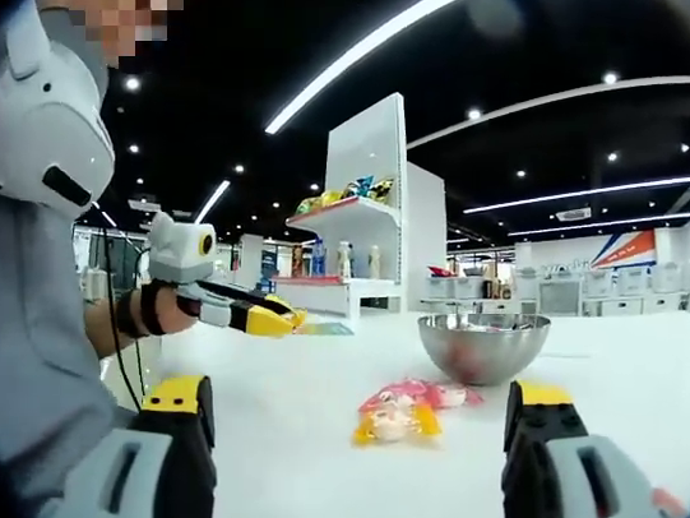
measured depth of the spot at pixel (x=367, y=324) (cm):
93
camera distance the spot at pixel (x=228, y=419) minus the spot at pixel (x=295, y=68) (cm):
-194
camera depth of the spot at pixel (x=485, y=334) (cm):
26
